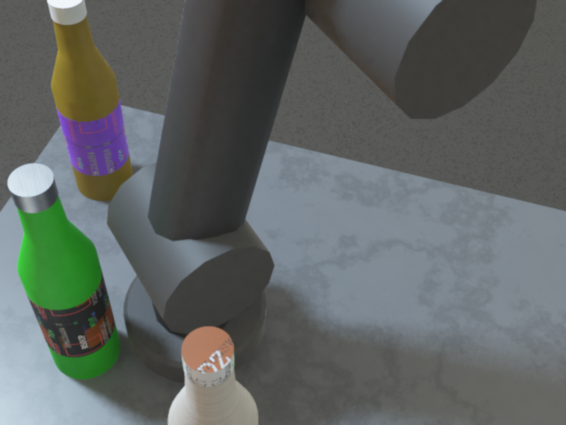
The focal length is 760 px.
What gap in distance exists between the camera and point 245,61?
457 mm

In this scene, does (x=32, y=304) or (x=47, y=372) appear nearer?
(x=32, y=304)

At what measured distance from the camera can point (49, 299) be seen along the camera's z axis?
1.869ft

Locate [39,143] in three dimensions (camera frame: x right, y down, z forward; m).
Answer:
(-0.621, -0.176, 1.940)

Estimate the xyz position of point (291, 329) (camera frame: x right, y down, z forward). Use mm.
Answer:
(8, 109, 710)

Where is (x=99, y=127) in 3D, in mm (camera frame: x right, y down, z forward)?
(-174, -81, 720)

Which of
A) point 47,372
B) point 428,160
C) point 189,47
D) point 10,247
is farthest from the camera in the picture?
point 428,160

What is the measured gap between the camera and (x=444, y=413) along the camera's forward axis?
0.662m

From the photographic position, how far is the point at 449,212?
2.646 ft

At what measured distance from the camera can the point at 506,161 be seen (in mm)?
1960

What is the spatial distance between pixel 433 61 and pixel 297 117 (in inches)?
64.52

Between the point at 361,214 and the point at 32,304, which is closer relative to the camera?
the point at 32,304

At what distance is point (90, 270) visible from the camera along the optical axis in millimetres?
574

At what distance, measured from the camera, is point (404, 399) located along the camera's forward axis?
0.669 metres

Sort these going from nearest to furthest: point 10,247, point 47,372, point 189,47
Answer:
point 189,47 < point 47,372 < point 10,247

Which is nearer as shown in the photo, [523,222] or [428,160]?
[523,222]

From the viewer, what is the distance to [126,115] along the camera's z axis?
88.2 cm

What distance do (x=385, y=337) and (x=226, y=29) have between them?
37.0cm

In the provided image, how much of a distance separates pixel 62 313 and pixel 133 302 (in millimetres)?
102

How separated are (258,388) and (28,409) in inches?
7.79

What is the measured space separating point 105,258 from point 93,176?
0.281ft

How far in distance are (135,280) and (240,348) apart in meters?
0.120

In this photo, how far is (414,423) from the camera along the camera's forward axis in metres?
0.655
